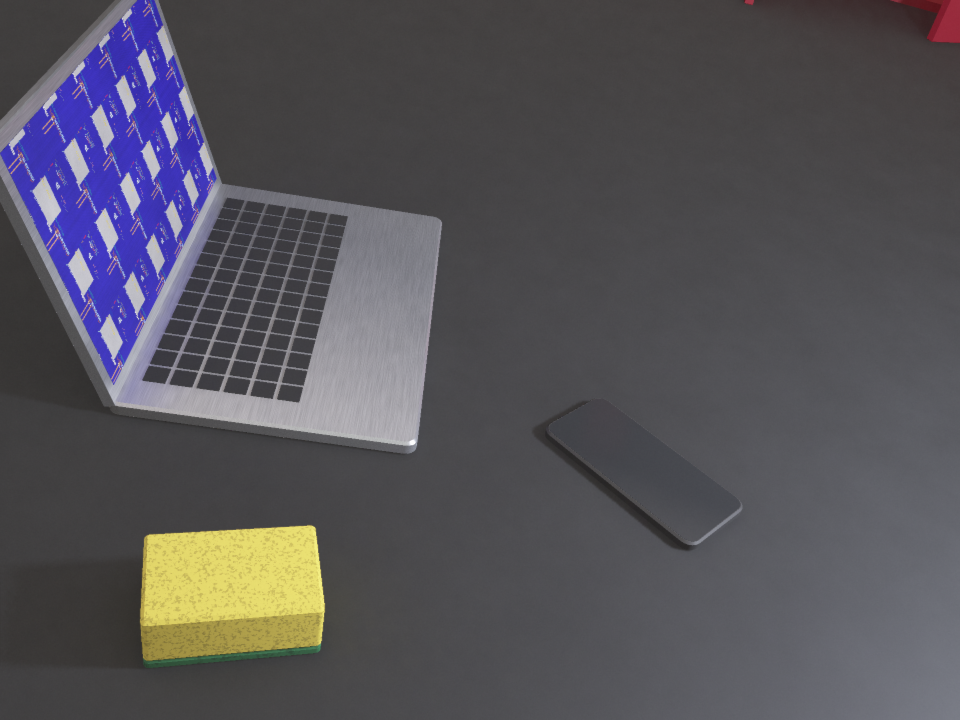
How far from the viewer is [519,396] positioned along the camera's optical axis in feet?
2.535

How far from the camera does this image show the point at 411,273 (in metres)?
0.860

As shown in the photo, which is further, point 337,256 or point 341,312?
point 337,256

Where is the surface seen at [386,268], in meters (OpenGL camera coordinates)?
(-0.081, 0.080, -0.860)

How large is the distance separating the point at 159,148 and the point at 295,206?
0.151m

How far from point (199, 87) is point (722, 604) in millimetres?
802

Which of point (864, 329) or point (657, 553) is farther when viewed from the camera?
point (864, 329)

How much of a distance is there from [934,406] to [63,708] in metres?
0.710

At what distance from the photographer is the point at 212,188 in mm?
902

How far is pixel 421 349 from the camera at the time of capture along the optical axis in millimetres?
779

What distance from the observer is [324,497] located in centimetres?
65.8

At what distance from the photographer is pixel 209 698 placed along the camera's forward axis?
53.3 cm

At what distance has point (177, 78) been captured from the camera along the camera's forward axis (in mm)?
845

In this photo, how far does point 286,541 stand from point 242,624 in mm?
57

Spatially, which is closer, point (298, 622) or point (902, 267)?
point (298, 622)

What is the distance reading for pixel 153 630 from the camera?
0.520 meters

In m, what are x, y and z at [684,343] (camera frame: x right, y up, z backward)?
(0.179, 0.014, -0.865)

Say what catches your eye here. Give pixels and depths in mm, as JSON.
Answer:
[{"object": "sponge", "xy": [230, 595], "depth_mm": 538}]
